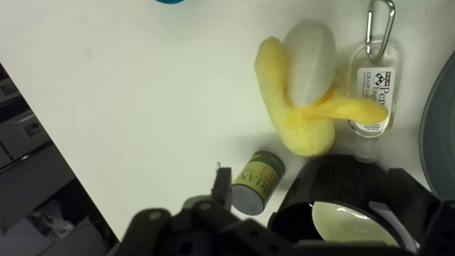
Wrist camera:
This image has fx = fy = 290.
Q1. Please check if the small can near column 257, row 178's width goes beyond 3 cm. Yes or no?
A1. yes

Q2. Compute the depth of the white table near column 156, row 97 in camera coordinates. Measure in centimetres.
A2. 35.5 cm

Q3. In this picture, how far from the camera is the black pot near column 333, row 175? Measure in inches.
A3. 9.9 in

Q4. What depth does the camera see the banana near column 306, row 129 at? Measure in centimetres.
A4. 22.6 cm

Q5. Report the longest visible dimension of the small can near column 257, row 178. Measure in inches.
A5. 2.8 in

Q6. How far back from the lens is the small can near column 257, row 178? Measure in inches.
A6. 11.6 in

